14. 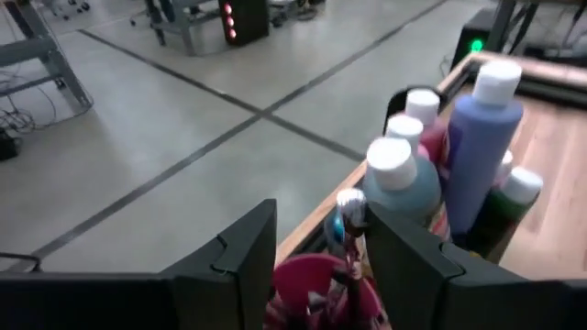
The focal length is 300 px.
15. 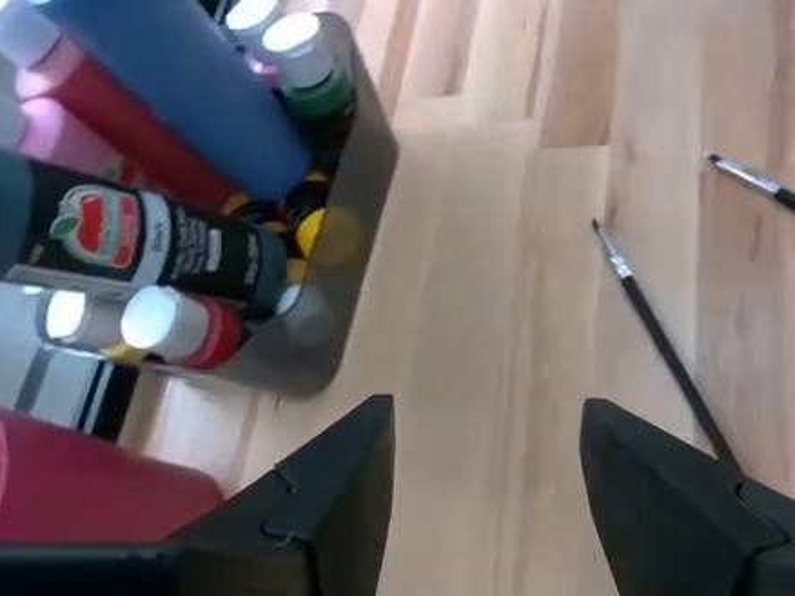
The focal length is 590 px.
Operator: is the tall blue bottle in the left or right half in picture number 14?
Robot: right
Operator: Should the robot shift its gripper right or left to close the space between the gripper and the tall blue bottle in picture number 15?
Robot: left
